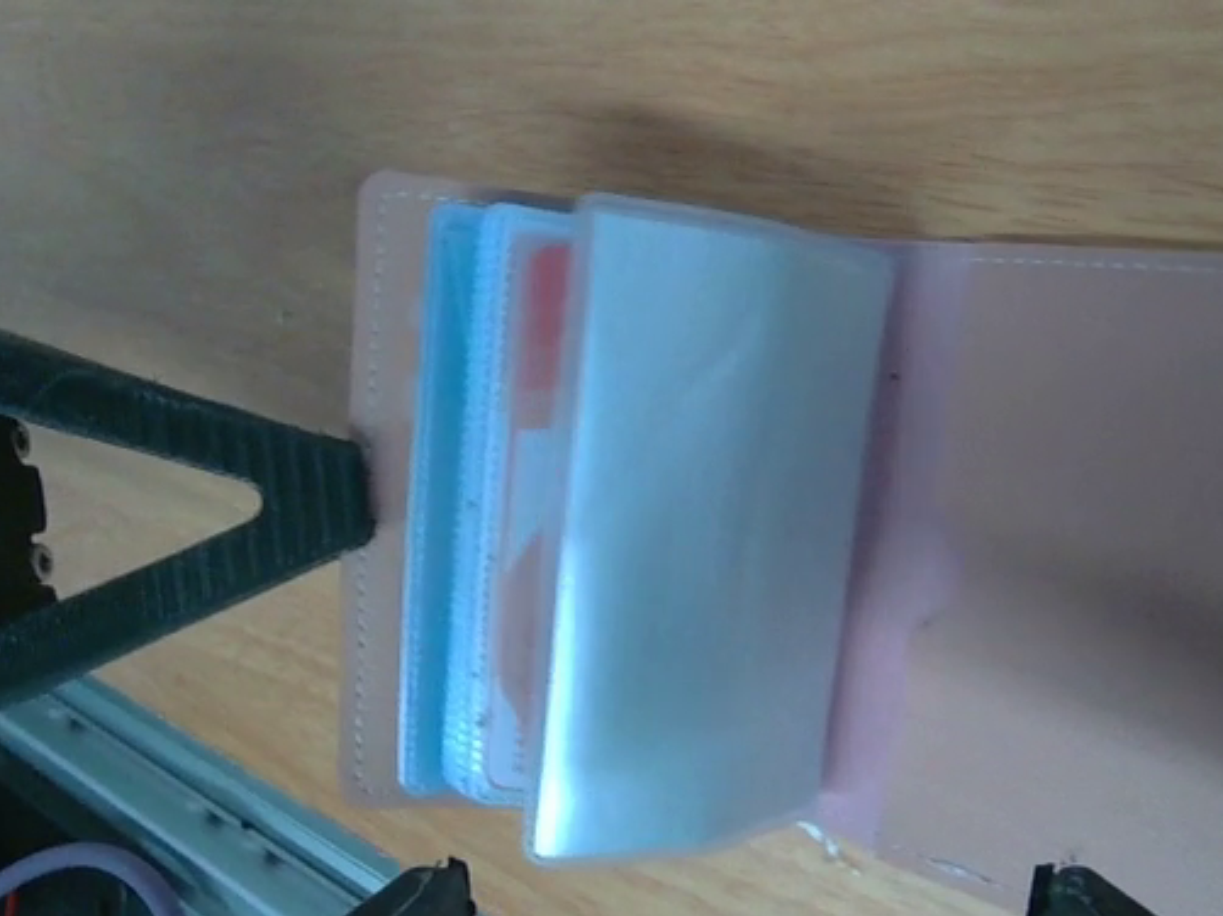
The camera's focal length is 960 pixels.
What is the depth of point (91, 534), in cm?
29.4
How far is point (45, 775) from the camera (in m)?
0.323
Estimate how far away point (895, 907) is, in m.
0.173
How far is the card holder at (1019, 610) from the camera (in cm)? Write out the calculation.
True size ≈ 10.6 cm
Opposite edges: (880, 854), (934, 245)
Size in pixels = √((934 - 880)² + (854 - 245)²) = 611 px
Depth = focal length · true size / size in pixels = 960 · 10.6 / 611 = 16.7 cm
